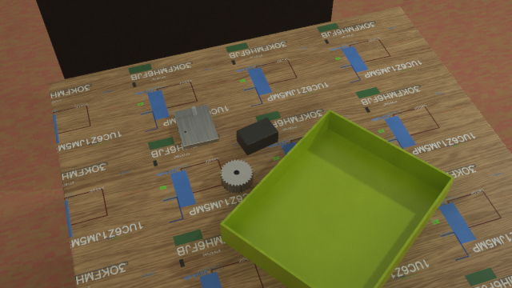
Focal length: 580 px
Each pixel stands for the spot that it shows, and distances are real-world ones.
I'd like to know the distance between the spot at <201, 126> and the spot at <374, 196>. approximately 30.7 centimeters
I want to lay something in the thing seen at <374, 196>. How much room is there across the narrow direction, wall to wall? approximately 21.5 centimeters
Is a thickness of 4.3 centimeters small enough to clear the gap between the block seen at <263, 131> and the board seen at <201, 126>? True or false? false
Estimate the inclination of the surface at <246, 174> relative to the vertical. approximately 88°
